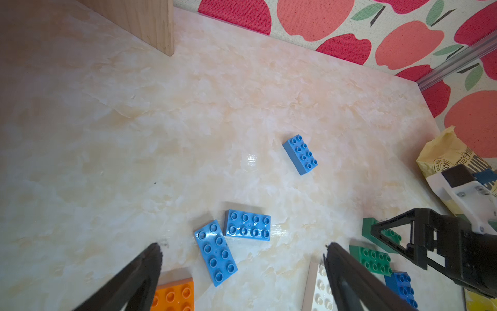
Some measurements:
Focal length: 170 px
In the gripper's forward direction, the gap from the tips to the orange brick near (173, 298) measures 0.04 m.
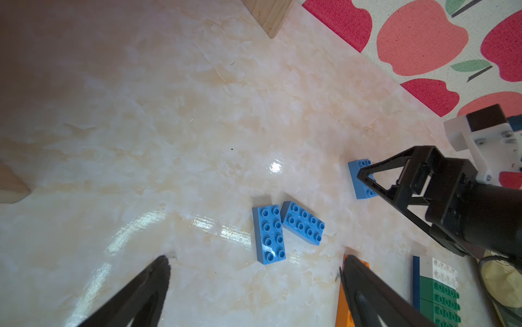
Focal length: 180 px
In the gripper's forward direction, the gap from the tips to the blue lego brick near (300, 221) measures 0.13 m.
